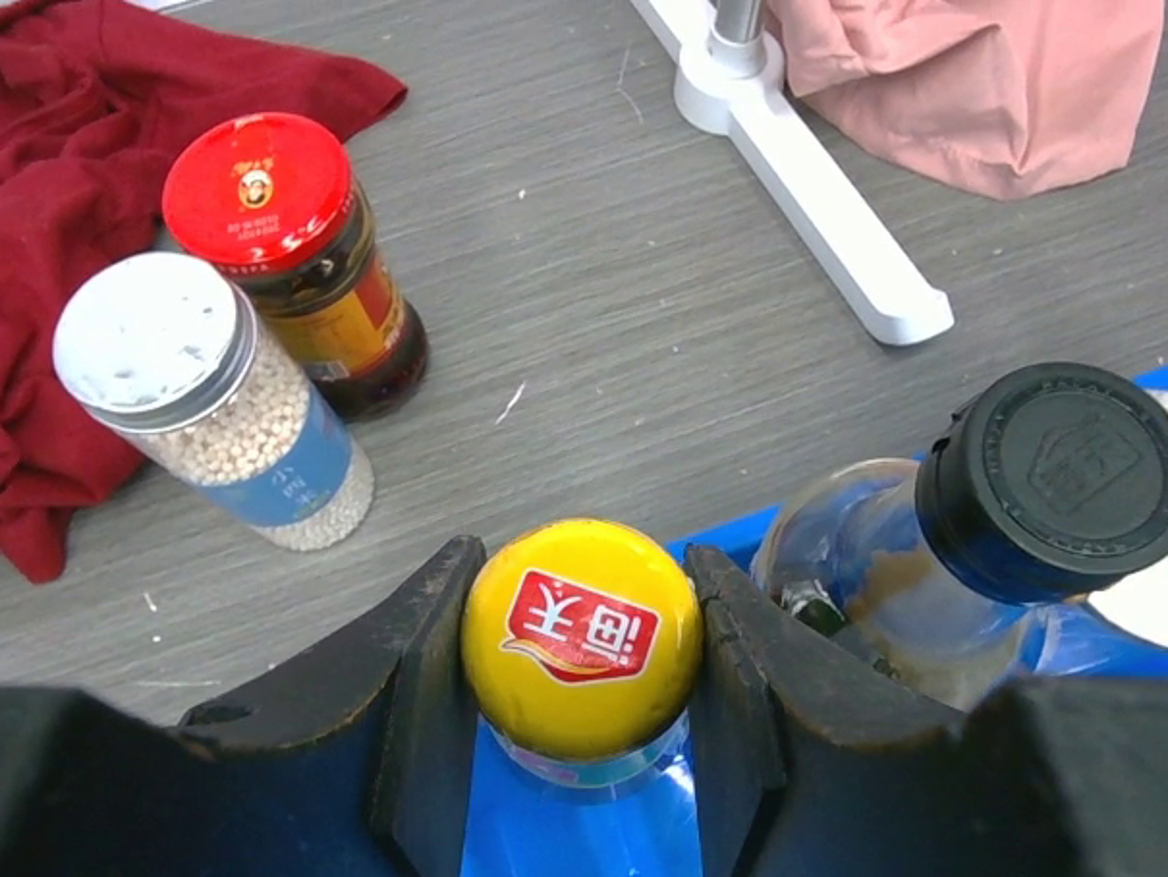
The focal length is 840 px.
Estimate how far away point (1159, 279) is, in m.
0.410
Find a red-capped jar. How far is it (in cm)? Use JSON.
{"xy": [267, 213], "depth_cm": 28.1}
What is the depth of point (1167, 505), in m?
0.111
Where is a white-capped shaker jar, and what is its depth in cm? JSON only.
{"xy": [176, 371], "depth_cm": 24.6}
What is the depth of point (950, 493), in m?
0.117
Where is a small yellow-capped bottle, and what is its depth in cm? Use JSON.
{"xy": [580, 615], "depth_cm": 11.3}
